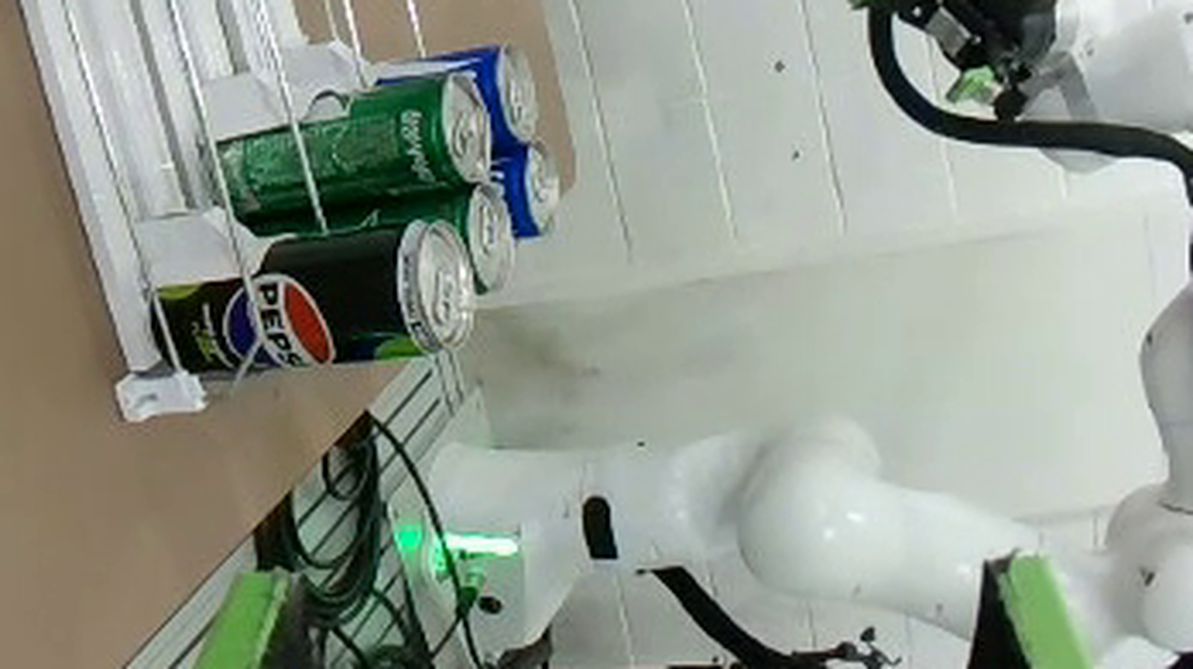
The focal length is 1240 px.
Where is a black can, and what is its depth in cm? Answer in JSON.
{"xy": [375, 293], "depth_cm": 48.7}
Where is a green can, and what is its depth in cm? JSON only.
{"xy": [419, 135], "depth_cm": 53.9}
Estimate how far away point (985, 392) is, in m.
2.008
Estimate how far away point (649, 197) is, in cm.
215.3
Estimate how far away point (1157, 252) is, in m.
1.843
